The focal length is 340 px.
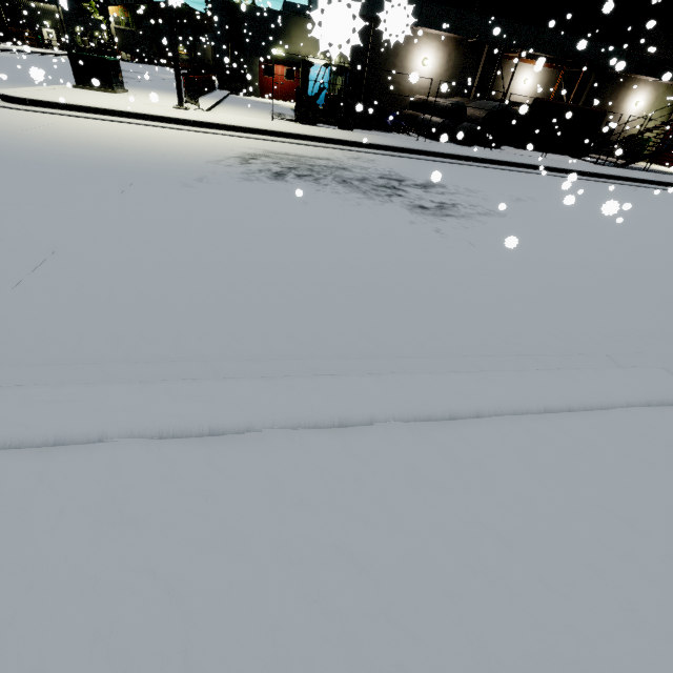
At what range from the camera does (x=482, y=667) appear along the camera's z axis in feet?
3.53

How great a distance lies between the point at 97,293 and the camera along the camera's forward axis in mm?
2852

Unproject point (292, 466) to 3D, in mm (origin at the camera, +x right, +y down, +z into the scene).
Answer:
(-199, 591, 1532)

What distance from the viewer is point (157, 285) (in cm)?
310

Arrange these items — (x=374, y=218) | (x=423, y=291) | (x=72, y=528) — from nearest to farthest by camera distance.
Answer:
(x=72, y=528), (x=423, y=291), (x=374, y=218)

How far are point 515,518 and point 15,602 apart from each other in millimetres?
1844

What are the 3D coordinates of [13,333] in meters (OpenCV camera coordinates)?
(-2.27, -0.02, 2.36)

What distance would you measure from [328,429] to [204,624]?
886 mm

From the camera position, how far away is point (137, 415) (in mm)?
1604

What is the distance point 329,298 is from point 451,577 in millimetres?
2470

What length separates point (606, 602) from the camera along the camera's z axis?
126cm

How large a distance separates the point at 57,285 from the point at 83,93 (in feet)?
45.5

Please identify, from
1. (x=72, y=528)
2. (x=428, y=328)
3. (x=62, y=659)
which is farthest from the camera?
(x=428, y=328)

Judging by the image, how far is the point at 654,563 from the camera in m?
1.41

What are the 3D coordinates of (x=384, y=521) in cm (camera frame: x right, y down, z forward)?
(20, 77, 140)

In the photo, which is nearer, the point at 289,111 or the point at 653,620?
the point at 653,620

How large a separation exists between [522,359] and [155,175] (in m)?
6.43

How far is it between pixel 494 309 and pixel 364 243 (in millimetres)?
1930

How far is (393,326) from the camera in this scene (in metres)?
3.07

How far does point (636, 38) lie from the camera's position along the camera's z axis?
64.8 feet

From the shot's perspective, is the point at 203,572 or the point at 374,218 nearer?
the point at 203,572

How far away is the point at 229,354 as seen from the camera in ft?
8.11
